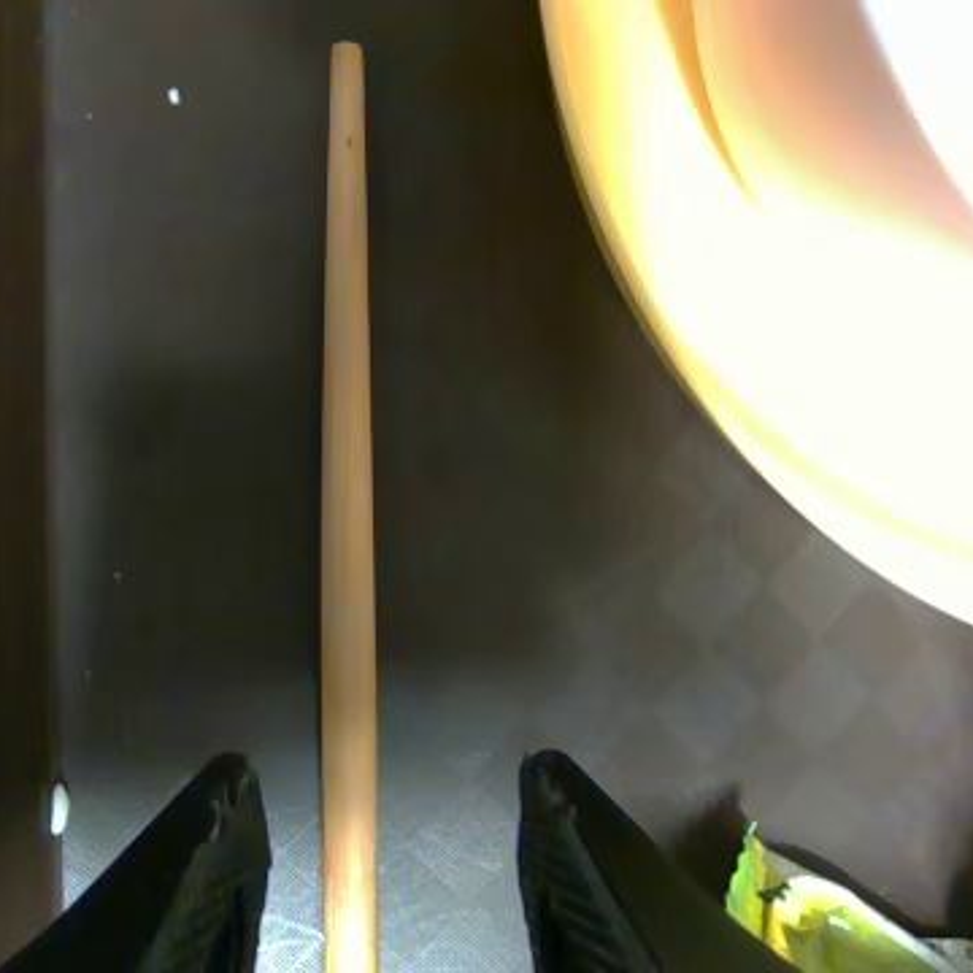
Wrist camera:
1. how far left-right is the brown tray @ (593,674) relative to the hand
Right by 3.1 cm
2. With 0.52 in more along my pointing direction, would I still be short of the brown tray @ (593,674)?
Yes
